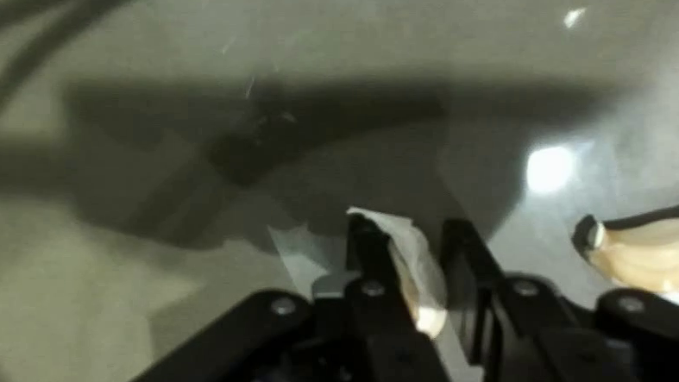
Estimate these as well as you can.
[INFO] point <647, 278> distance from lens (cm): 17.3
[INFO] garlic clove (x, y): <420, 286>
